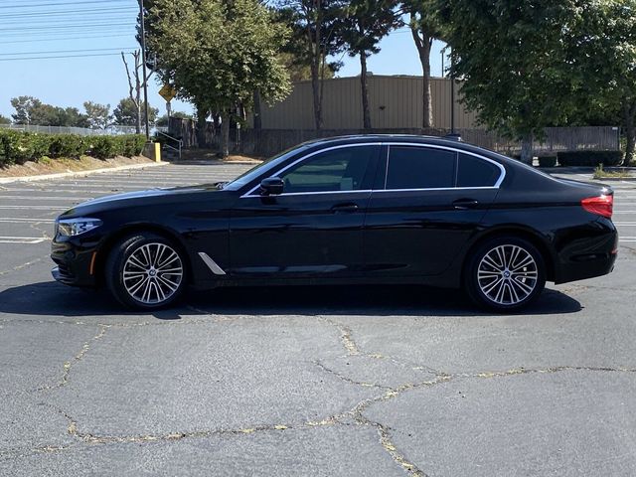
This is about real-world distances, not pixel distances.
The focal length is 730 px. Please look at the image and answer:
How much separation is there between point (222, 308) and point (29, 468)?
3.36 meters

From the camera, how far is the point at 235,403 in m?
4.59

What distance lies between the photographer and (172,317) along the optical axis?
6.62 m

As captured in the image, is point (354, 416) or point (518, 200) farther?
point (518, 200)

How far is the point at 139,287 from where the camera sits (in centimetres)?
670

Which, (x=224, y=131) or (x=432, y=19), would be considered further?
(x=224, y=131)

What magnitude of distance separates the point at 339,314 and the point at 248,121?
5179cm

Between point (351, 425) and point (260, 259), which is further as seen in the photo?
point (260, 259)

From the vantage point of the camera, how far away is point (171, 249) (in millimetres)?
6672

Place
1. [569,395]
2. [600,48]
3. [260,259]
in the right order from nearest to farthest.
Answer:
1. [569,395]
2. [260,259]
3. [600,48]

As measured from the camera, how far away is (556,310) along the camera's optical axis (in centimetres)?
705

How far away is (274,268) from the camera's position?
6.70 meters

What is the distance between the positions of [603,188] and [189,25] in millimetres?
38163

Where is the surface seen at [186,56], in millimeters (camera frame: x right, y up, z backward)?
(-7506, 10395, -41344)

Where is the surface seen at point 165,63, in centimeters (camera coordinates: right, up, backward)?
(-904, 1039, -4297)

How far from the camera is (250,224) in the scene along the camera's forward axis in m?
6.65

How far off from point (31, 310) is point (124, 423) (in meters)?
3.04

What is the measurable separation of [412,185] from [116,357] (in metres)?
3.12

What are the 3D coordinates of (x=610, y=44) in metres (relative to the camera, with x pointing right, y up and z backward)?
(12.63, 8.39, -31.31)

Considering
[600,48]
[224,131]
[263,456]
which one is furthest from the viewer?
[224,131]

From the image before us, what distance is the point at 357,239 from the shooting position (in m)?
6.71

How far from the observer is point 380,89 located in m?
54.8

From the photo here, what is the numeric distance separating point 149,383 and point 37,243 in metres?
6.61
